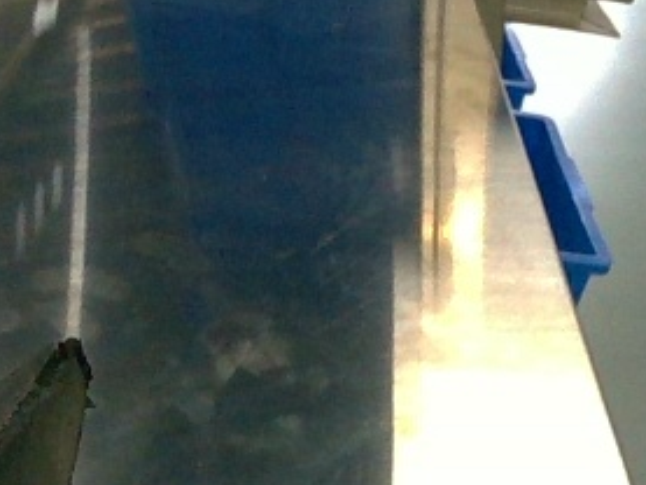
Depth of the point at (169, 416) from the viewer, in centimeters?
31.4 cm
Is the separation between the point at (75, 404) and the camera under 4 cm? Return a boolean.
false
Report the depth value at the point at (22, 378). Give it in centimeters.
9.4 cm
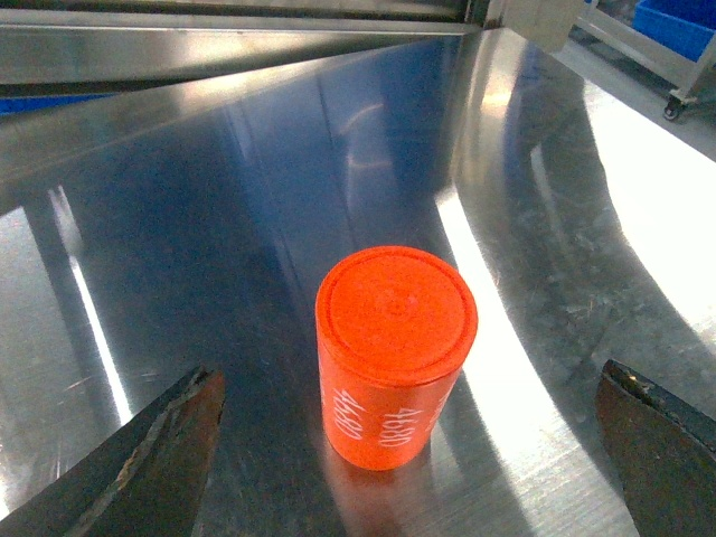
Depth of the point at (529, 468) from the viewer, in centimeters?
19.1 cm
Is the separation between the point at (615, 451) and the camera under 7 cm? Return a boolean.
false
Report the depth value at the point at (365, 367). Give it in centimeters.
12.4 cm
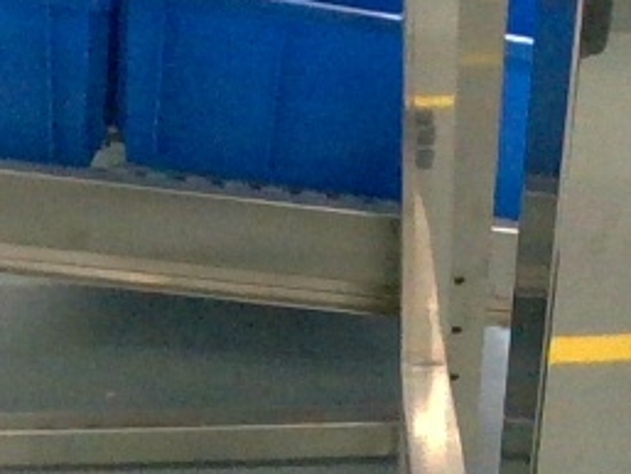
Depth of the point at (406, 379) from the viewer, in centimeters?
78.4 cm
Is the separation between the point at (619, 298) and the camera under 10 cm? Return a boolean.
false
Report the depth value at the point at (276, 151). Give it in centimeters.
91.6 cm
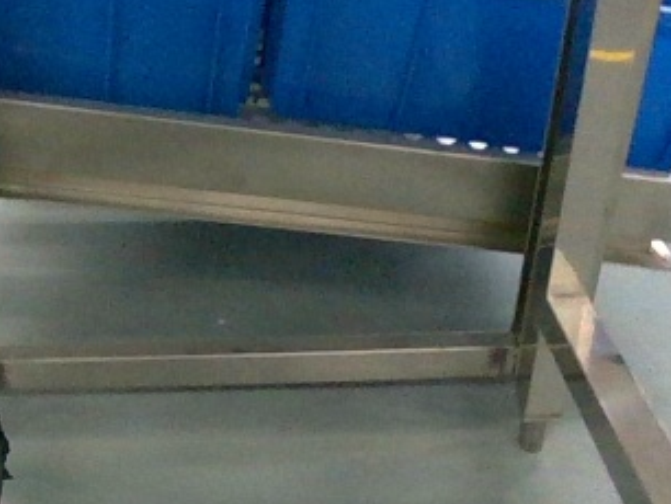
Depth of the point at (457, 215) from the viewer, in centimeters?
91.4 cm
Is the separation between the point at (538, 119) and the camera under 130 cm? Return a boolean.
true
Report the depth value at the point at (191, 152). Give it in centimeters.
84.1 cm
